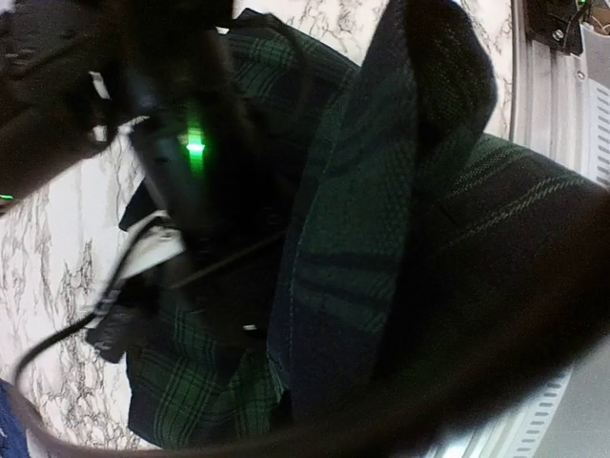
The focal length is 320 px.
Of the spot at <125, 241> and the spot at <101, 145>, which lies nearer to the camera?
A. the spot at <101, 145>
B. the spot at <125, 241>
A
is the camera less than 2in away from the spot at <181, 131>
A. No
B. Yes
A
What is the depth value of the spot at <78, 263>?
A. 19.9in
B. 11.7in
C. 6.9in
D. 33.8in
B
Say whether the spot at <122, 405> is located less than 6in from the camera that shot this.
A. No
B. Yes
A
Is the camera closer to the spot at <135, 179> than to the spot at <172, 90>?
A. No
B. Yes
A
